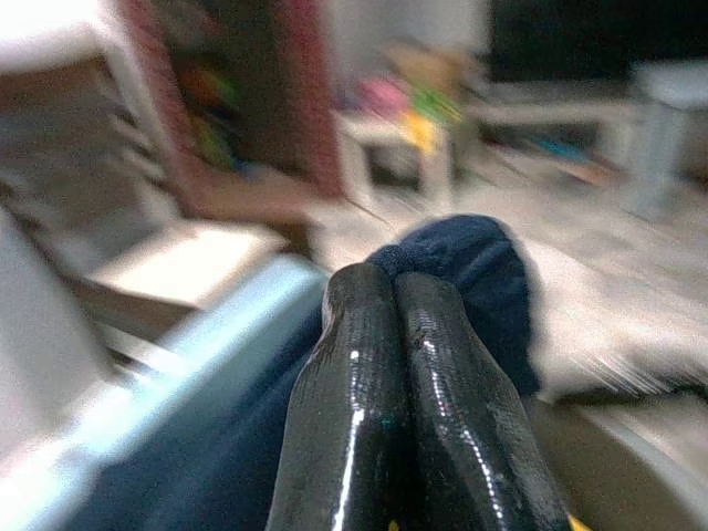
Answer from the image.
Query: Do you think the spot at 505,290 or the spot at 419,290 is closer to the camera?
Result: The spot at 419,290.
Query: Report the point-to-point distance between the spot at 437,381 and the spot at 433,262.
Result: Approx. 4.4 cm.
Query: Estimate, in the real 3D scene, the distance from the spot at 419,290 to the spot at 340,311.
Result: Approx. 2.0 cm.
